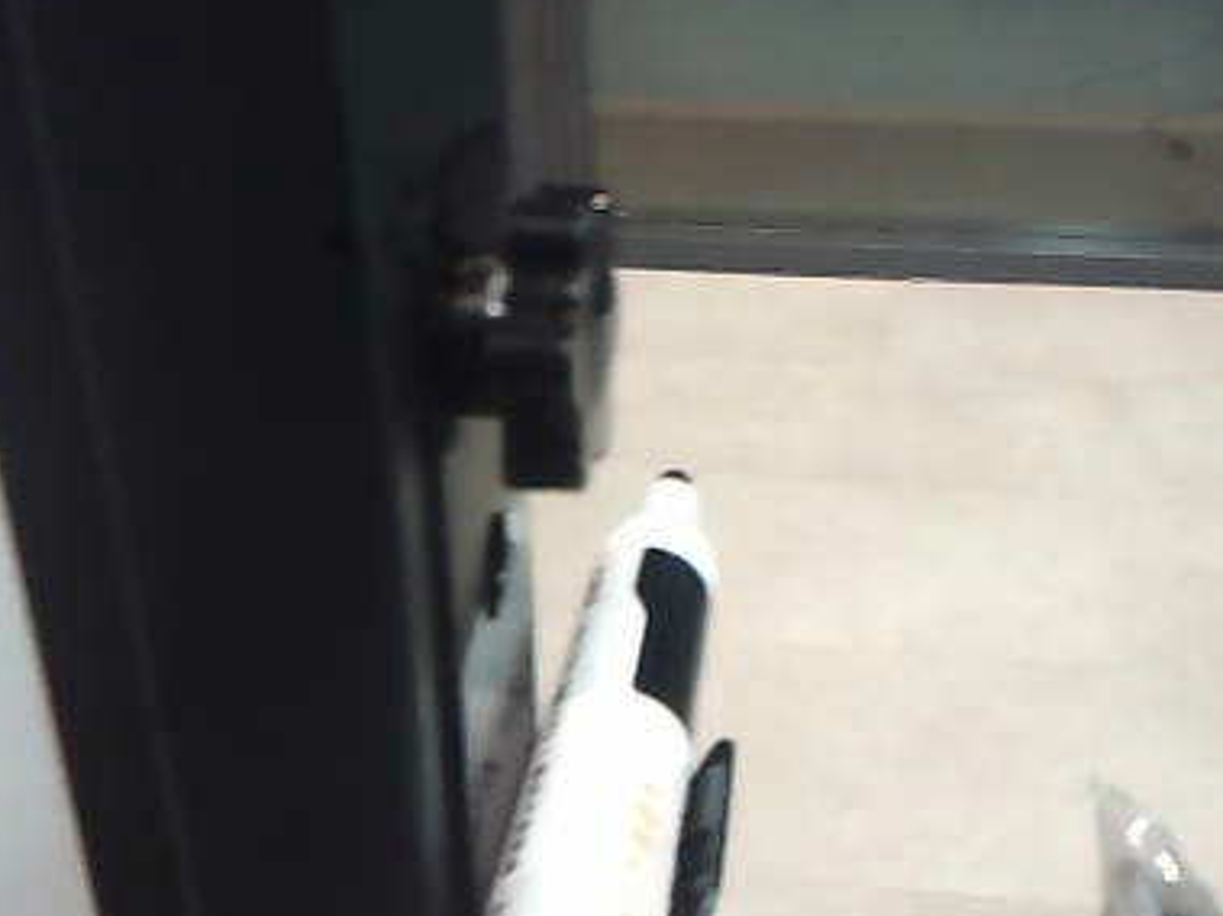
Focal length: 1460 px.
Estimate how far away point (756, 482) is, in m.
1.736
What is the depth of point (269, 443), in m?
0.095
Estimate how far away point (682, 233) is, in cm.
222.1
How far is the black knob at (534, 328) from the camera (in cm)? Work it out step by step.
Real size ≈ 2.2 cm
Opposite edges: (534, 191), (534, 488)
Size in pixels = 488 − 191 = 297 px
Distance = focal length × real size ÷ size in pixels = 1460 × 2.2 ÷ 297 = 10.8 cm
